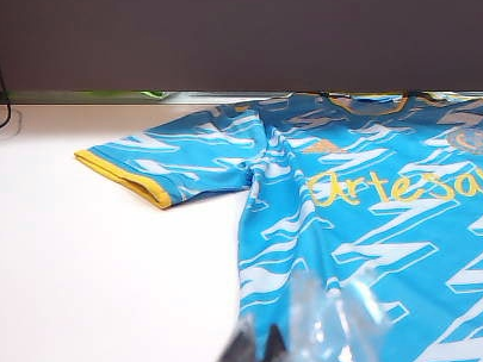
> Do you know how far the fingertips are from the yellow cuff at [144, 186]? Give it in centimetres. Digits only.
44.5
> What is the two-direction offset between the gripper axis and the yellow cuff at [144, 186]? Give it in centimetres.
left: 15.4; down: 21.8
